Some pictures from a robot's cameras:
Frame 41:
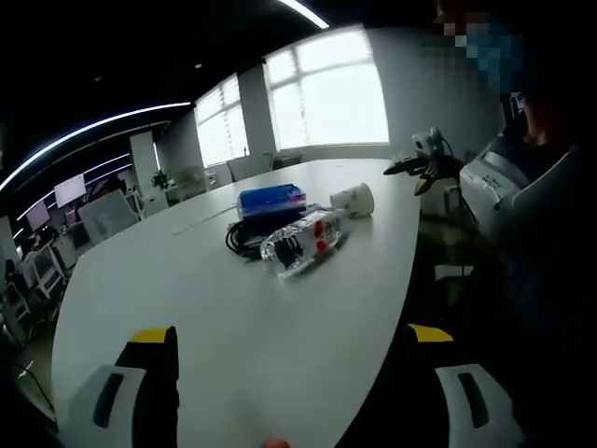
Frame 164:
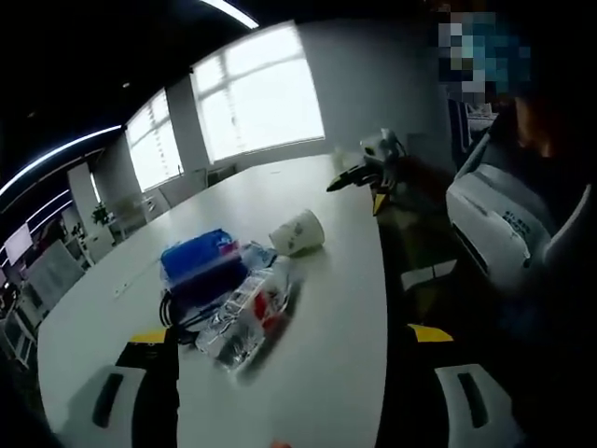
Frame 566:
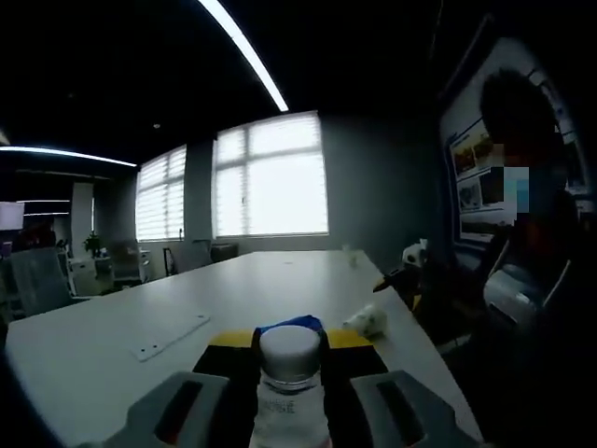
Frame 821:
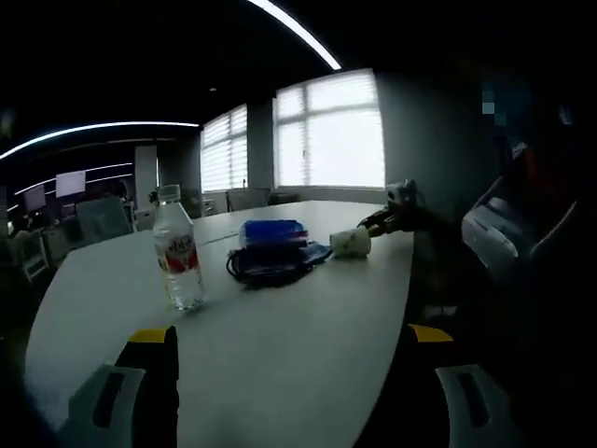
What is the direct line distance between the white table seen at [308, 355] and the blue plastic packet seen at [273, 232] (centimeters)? Around 27.9 cm
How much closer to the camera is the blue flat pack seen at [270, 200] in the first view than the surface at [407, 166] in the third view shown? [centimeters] 171.9 cm
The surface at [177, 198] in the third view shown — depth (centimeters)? Around 302.9 cm
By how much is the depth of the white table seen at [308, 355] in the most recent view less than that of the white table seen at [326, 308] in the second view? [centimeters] 6.6 cm
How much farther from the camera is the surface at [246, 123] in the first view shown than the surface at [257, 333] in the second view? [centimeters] 279.0 cm
